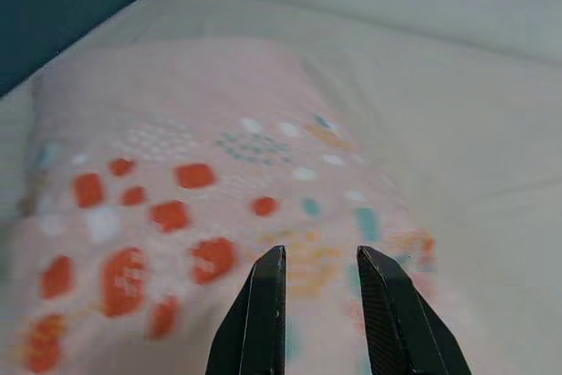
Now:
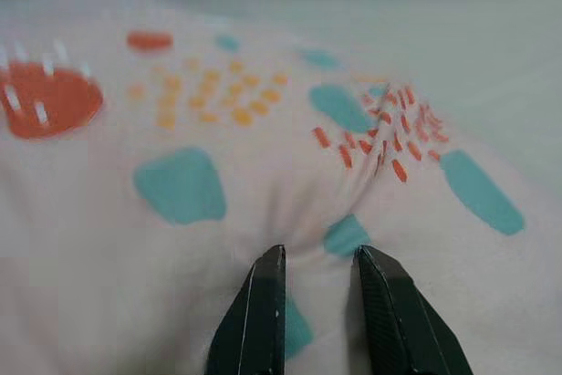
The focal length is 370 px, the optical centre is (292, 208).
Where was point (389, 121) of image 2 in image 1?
hidden
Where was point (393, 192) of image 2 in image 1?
hidden
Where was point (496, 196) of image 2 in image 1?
hidden
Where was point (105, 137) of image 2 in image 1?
hidden
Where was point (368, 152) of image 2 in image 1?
hidden
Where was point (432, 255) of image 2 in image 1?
out of view
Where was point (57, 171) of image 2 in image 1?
hidden
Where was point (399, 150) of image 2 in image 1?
hidden
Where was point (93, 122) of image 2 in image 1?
hidden
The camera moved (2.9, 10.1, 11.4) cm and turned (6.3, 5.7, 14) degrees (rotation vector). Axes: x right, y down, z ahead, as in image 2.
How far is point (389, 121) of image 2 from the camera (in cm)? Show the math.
In image 1: hidden, so can't triangulate
Depth by eye ~ 13.7 cm
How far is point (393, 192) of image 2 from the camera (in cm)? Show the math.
In image 1: hidden, so can't triangulate
Depth by eye ~ 12.1 cm
